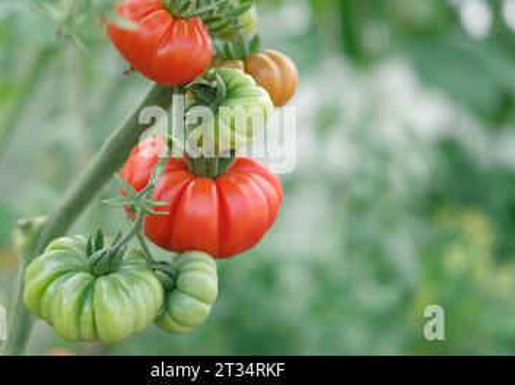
<question>How far is the green unripe tomato at (91, 293) from where the picture was taken, in mm?</question>
<answer>629 millimetres</answer>
<question>Roughly how far is the green unripe tomato at (91, 293) from the small red tomato at (206, 203) in the actual scene, in mm?</question>
<answer>78 millimetres</answer>
<question>How much distance separates the camera from the green calyx at (200, 5), in mm?</question>
<answer>655 millimetres</answer>
<question>Work out how far the cluster of tomatoes at (178, 191) is from the camera's viewpoint. Report lengths in mm.</question>
<answer>676 millimetres</answer>
<question>Please report the distance between the lens and the small red tomato at (206, 203). Report lengths in mm.</question>
<answer>670 millimetres</answer>
<question>Not the pixel distance, the real one: how far is the green calyx at (200, 5) from the cluster of tomatoes at (178, 191), in mm?</question>
<answer>93 millimetres</answer>
